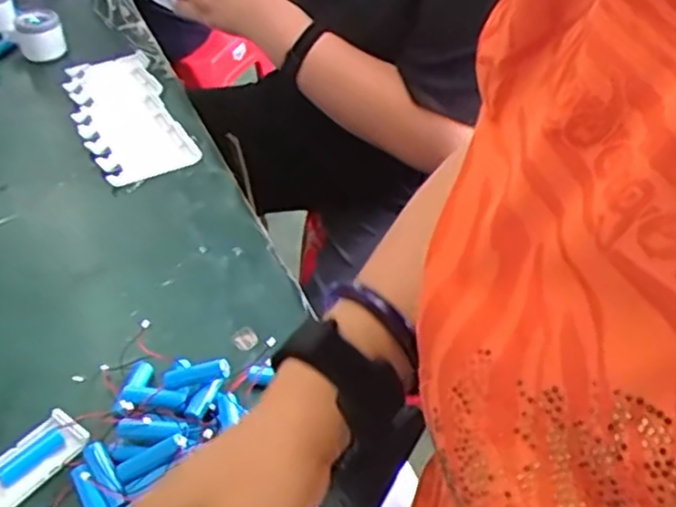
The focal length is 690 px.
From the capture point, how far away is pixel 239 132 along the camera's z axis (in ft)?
3.566

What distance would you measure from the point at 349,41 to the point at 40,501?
570 mm

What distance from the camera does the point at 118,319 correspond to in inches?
23.41

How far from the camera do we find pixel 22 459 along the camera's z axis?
486mm

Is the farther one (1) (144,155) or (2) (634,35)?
(1) (144,155)

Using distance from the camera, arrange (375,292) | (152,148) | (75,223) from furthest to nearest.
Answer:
(152,148)
(75,223)
(375,292)

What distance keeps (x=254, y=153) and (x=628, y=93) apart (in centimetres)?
94.8

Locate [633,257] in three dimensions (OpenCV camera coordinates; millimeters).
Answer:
(72, 1, 170)

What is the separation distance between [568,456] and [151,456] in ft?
1.147

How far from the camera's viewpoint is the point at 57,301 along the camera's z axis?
61.0 centimetres

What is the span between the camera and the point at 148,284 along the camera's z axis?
623 millimetres

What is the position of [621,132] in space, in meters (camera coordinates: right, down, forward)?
(0.077, -0.033, 0.189)

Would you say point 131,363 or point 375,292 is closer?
point 375,292

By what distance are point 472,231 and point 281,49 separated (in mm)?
946

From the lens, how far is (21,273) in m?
0.637

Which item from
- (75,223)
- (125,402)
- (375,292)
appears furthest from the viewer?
(75,223)

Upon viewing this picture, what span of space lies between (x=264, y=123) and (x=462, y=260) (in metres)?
0.917

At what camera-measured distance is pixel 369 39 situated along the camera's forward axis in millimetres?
803

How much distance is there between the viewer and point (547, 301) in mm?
200

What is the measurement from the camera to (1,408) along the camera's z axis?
52.9 centimetres

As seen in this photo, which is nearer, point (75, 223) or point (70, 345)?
point (70, 345)

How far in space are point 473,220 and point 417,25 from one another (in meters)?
0.642

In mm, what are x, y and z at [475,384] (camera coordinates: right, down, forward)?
(42, 40, 210)
